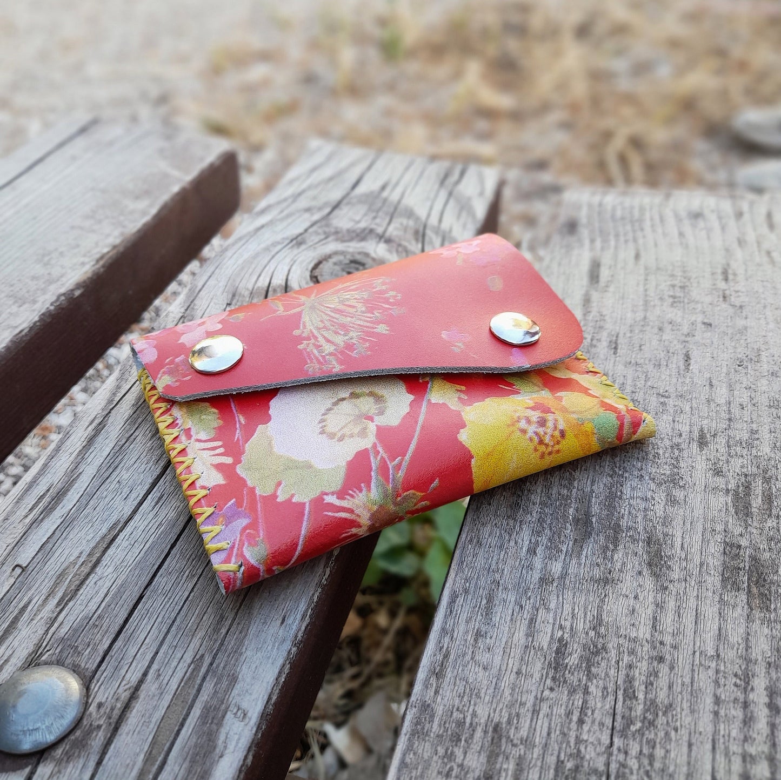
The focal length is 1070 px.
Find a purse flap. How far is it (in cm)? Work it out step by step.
Position in the image: (375, 325)
Endpoints: (138, 362), (559, 300)
Apparent span = √((559 − 138)² + (362 − 300)²) = 426 px
Actual span ≈ 10.8 cm
Depth = focal length × actual span / apparent span = 1070 × 10.8 / 426 = 27.1 cm
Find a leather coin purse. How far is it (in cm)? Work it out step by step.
Position in the image: (374, 403)
Endpoints: (167, 450), (577, 352)
Apparent span = √((577 − 167)² + (450 − 352)²) = 422 px
Actual span ≈ 10.3 cm
Depth = focal length × actual span / apparent span = 1070 × 10.3 / 422 = 26.1 cm
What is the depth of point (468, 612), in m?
0.246
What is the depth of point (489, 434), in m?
0.256
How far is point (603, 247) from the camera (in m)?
0.342
